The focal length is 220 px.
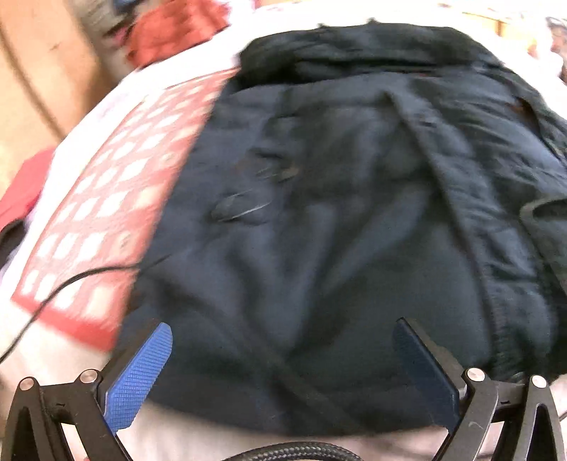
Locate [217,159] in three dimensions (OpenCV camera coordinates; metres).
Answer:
(-0.075, -0.097, 0.248)

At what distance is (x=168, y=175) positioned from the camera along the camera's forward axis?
0.268 meters

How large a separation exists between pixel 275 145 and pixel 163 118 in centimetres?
30.1

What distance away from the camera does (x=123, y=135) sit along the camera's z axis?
1.269 ft

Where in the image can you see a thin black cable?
[71,279]

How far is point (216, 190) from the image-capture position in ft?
0.743

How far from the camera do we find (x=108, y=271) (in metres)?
0.206

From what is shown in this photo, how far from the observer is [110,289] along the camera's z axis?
19.3 centimetres

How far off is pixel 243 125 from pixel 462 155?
0.262 meters

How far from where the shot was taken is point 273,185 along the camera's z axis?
0.218m

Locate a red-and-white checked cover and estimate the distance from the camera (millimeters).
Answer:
[106,198], 278 millimeters

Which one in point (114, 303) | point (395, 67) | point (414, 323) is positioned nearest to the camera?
point (414, 323)

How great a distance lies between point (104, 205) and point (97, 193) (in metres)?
0.056

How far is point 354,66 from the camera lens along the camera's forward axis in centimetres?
26.5

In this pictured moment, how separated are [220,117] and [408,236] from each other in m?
0.287

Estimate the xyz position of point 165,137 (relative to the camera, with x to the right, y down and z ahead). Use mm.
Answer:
(-199, -180, 326)

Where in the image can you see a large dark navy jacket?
[337,220]

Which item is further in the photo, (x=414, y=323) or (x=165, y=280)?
(x=165, y=280)

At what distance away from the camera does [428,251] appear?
0.126m

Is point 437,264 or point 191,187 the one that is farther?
point 191,187
